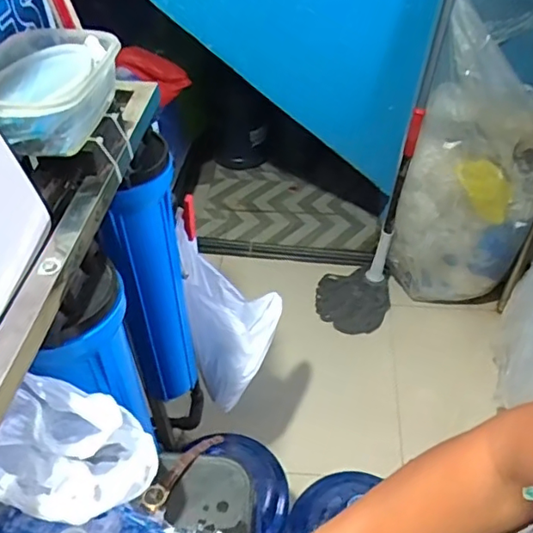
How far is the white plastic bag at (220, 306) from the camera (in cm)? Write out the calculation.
Edges: (180, 209), (212, 400)
Real span ≈ 37.3 cm
Apparent span = √((212 − 180)² + (400 − 209)²) = 194 px
Focal length ≈ 540 px
Distance from the camera = focal length × real span ÷ apparent span = 540 × 37.3 ÷ 194 = 103.8 cm
